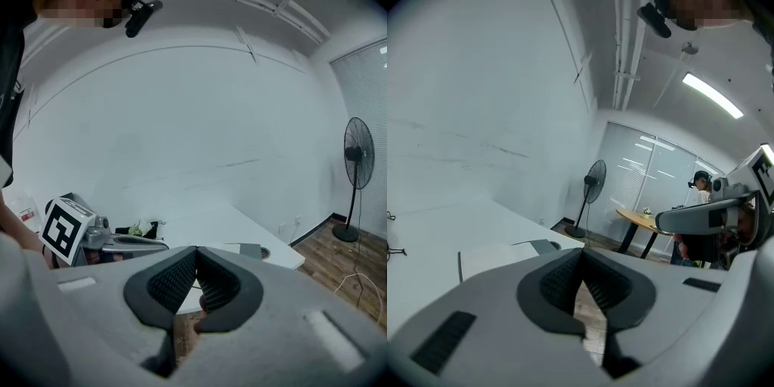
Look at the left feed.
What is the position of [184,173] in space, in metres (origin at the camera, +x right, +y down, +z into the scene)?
(-0.058, -0.133, 0.750)

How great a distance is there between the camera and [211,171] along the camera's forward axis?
0.766m

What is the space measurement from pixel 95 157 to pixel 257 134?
1.202 m

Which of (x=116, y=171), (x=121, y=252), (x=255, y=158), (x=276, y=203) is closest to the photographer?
(x=121, y=252)

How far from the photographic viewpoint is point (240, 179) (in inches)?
31.54

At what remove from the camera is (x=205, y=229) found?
618mm

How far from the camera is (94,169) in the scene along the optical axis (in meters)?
0.676

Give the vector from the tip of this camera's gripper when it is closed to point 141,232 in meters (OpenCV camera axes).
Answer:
(-0.305, 0.174, 0.512)

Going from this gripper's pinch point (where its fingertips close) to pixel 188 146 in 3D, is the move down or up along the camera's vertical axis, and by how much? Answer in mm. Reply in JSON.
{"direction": "up", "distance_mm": 361}

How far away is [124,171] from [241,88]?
3.491 feet

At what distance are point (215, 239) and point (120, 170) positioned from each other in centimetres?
72.7

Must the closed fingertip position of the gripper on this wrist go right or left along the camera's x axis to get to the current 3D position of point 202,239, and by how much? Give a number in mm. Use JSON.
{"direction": "right", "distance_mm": 46}

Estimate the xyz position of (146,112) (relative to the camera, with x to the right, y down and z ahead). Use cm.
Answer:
(-31.8, -53.6, 63.7)

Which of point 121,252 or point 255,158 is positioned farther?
point 255,158

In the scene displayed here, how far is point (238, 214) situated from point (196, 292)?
0.522 meters

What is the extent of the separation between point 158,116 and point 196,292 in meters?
0.914

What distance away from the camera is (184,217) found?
0.817 m

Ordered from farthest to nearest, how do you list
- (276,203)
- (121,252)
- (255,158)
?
1. (276,203)
2. (255,158)
3. (121,252)

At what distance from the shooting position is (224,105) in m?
0.676

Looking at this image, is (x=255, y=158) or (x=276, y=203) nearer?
(x=255, y=158)

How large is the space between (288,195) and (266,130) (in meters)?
0.629

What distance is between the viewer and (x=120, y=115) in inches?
24.33

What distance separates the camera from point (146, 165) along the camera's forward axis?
71.2 centimetres

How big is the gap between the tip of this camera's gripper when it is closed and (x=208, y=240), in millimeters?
447

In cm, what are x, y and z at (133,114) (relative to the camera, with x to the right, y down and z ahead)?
(-40.7, -52.5, 62.9)

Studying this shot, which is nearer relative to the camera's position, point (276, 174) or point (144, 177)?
point (144, 177)

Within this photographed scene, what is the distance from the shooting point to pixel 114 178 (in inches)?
27.80
